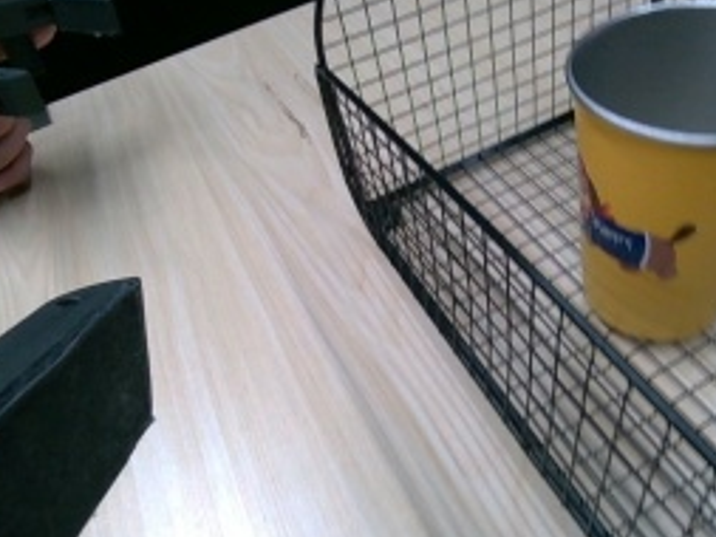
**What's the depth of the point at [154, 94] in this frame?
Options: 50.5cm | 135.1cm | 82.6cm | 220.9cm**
50.5cm

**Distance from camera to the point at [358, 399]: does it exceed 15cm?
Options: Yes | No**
Yes

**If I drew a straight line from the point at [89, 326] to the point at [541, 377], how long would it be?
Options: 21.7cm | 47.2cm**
21.7cm

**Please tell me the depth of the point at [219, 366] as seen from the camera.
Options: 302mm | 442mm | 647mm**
302mm

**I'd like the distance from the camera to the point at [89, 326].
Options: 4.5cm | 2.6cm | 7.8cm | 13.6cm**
7.8cm

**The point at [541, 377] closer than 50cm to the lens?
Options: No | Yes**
Yes

